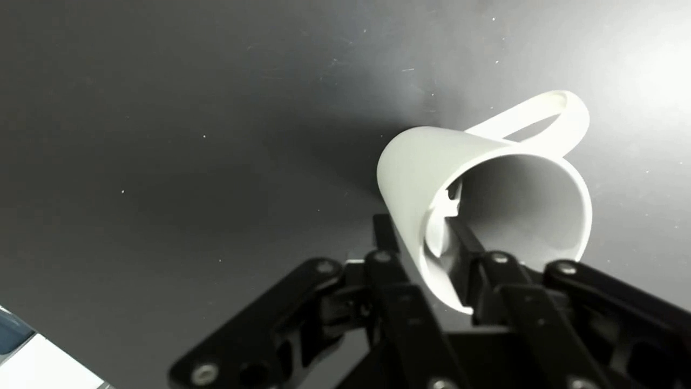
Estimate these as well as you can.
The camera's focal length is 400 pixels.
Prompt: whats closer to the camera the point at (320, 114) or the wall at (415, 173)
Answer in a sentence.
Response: I'd say the wall at (415, 173).

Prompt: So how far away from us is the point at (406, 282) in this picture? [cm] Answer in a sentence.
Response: It's roughly 11.3 cm from the lens.

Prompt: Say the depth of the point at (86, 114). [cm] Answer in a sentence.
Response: It's about 26.1 cm away.

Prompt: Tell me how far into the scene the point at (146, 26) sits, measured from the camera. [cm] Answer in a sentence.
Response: The camera is 25.0 cm from the point at (146, 26).

